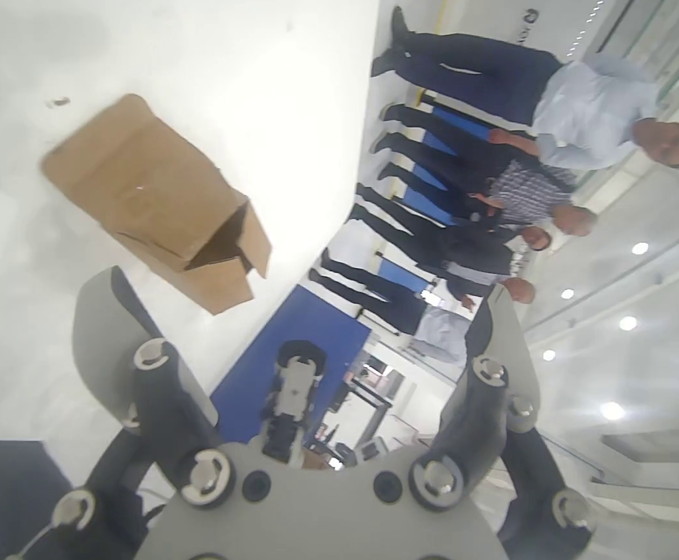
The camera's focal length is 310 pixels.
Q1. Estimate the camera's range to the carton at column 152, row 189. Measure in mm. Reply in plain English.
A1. About 183 mm.

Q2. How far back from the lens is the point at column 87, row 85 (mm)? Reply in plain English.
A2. It's roughly 159 mm from the lens.

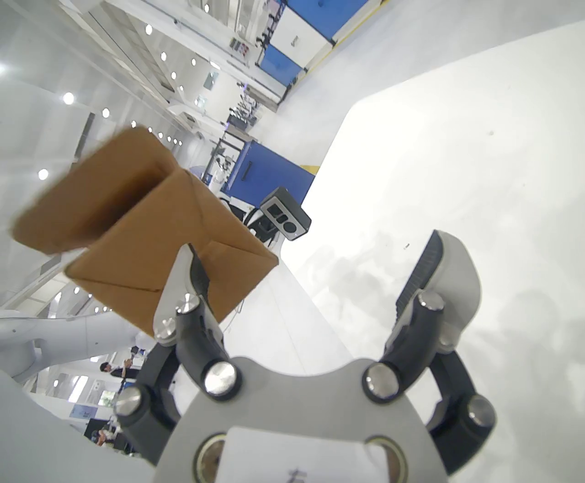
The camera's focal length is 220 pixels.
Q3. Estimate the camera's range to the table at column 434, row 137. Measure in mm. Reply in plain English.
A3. About 403 mm.

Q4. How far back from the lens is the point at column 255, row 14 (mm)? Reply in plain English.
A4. It's roughly 4106 mm from the lens.

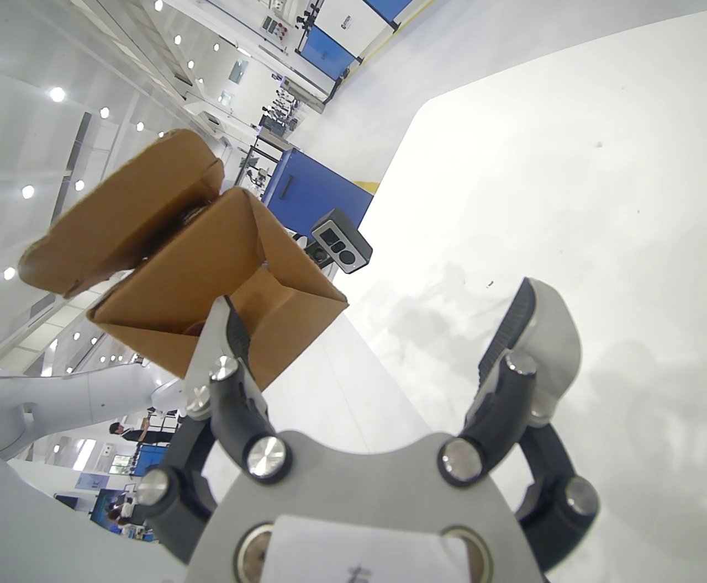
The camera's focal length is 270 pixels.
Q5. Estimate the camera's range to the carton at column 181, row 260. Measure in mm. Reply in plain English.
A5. About 117 mm.

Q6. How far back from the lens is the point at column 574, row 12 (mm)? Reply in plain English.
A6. It's roughly 1190 mm from the lens.

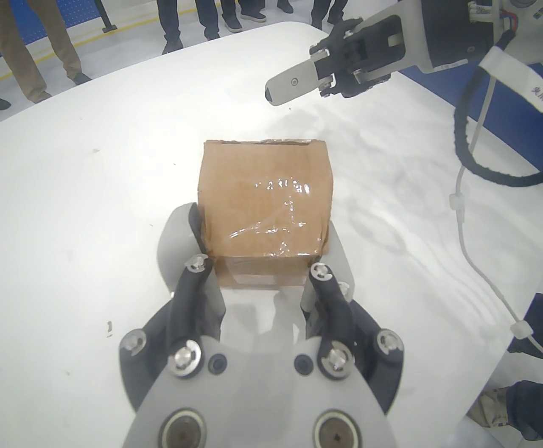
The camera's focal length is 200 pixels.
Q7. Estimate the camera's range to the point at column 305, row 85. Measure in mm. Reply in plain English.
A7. About 154 mm.

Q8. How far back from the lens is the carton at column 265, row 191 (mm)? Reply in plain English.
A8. It's roughly 112 mm from the lens.

